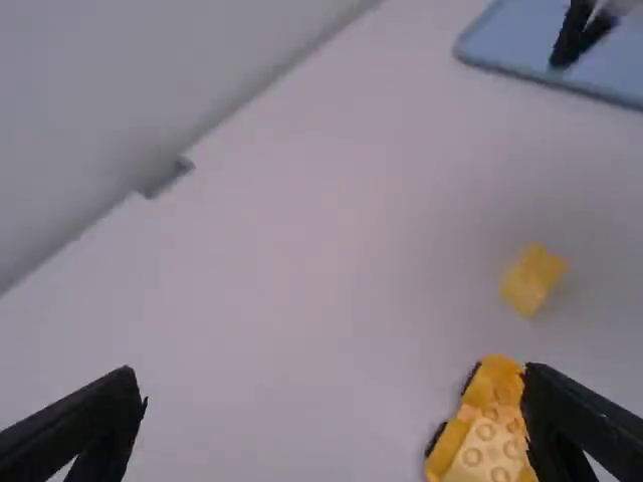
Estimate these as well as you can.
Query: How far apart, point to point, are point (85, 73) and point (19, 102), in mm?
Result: Roughly 63 millimetres
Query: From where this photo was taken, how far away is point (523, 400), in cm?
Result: Roughly 9.4 centimetres
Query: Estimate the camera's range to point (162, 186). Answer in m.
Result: Roughly 0.442 metres
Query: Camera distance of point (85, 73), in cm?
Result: Roughly 37.3 centimetres
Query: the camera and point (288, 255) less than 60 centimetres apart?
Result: Yep
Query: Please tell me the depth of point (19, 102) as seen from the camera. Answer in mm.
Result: Roughly 344 millimetres
